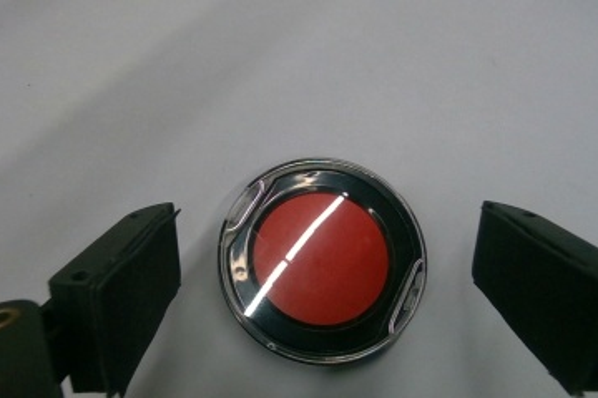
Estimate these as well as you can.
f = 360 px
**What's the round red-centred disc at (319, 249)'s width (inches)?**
1.6 inches wide.

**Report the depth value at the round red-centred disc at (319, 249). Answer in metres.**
Roughly 0.108 metres.

